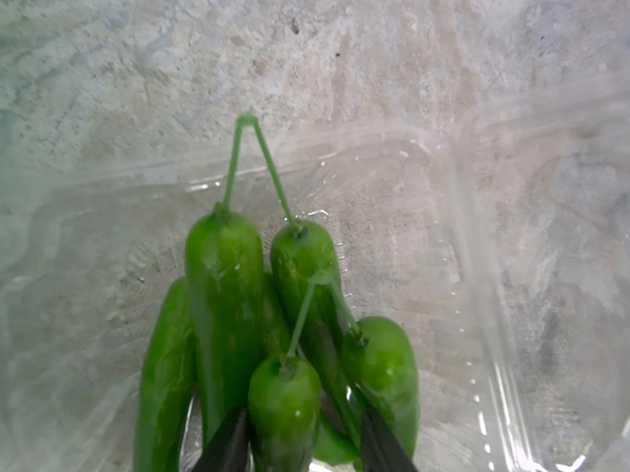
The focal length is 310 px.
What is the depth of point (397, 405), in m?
0.093
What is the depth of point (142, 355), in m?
0.118
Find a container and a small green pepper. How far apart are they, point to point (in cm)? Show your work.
Container: pixel (570, 301), depth ≈ 19.0 cm
Small green pepper: pixel (168, 369), depth ≈ 9.5 cm
Gap across the image ≈ 20.4 cm
Depth gap = 19.0 − 9.5 = 9.5 cm
Straight-line distance = √(gap across the image² + depth gap²) = √(20.4² + 9.5²) = 22.5 cm
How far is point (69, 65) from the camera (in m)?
0.115
